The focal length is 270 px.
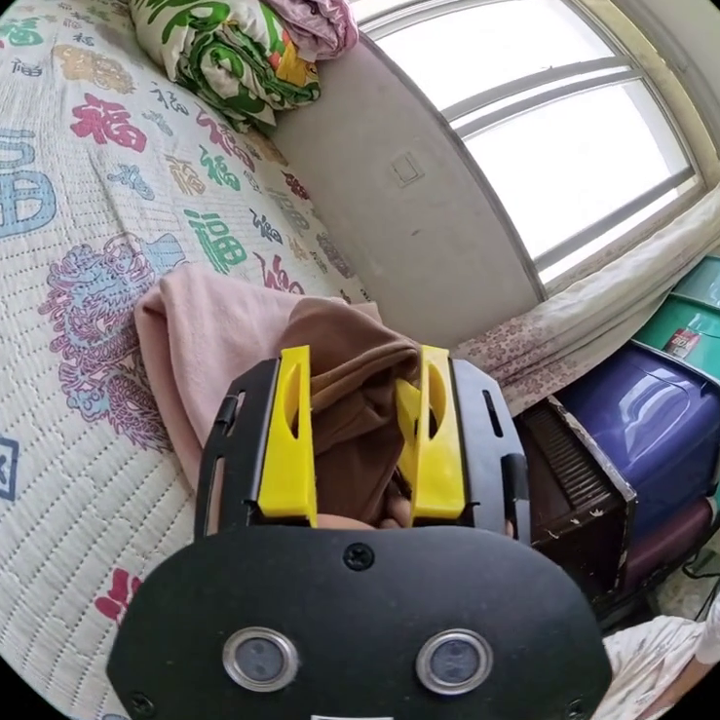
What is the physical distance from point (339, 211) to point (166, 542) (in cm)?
118.0

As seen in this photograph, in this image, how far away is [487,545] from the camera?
0.048 meters

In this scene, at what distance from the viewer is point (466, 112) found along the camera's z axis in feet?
3.220

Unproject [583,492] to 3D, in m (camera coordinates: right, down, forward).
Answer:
(0.545, 0.336, 0.493)

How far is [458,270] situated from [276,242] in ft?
2.508

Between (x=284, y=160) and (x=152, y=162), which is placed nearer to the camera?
(x=152, y=162)

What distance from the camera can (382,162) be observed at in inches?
37.13

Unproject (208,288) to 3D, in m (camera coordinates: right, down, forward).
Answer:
(-0.137, -0.062, 0.219)

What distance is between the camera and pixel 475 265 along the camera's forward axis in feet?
3.369

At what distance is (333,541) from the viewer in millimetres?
51

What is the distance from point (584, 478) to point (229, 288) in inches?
33.33

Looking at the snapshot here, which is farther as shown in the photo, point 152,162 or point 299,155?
point 299,155

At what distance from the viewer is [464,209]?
0.964 meters

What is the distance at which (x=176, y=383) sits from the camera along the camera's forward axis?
0.183 metres

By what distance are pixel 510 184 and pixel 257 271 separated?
136.2 centimetres

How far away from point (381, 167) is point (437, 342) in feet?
2.578

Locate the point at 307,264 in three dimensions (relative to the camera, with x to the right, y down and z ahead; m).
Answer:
(-0.144, -0.259, 0.709)

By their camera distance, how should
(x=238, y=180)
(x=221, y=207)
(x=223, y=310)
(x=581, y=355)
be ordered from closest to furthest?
(x=223, y=310) < (x=221, y=207) < (x=238, y=180) < (x=581, y=355)

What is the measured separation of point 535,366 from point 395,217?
0.808m

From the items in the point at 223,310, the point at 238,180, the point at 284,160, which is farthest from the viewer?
the point at 284,160

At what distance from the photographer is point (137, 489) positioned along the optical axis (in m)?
0.139

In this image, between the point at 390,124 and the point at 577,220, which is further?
the point at 577,220

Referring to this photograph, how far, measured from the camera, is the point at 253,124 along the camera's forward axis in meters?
0.801
